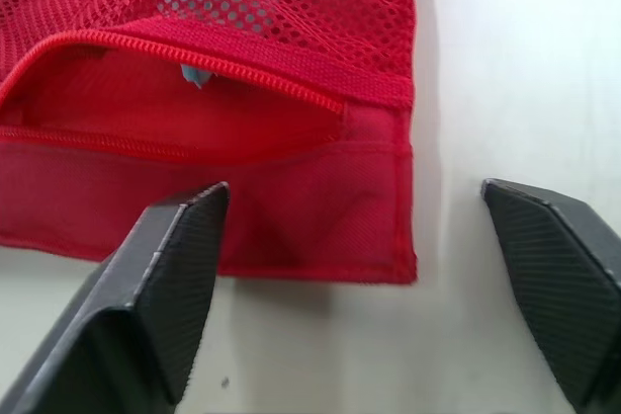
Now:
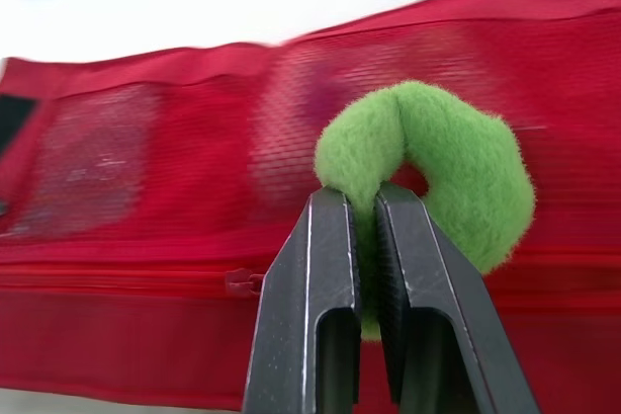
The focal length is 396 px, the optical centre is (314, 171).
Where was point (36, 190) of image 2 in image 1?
out of view
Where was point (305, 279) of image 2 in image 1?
moved
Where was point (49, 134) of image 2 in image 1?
out of view
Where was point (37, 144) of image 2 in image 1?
out of view
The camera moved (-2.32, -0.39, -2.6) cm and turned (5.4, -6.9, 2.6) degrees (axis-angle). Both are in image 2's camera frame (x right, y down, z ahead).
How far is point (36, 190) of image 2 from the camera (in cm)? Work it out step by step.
In image 1: out of view, so can't triangulate
Estimated depth ~ 17.0 cm
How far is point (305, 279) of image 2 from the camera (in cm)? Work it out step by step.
In image 1: it moved, so can't triangulate
Estimated depth ~ 6.1 cm
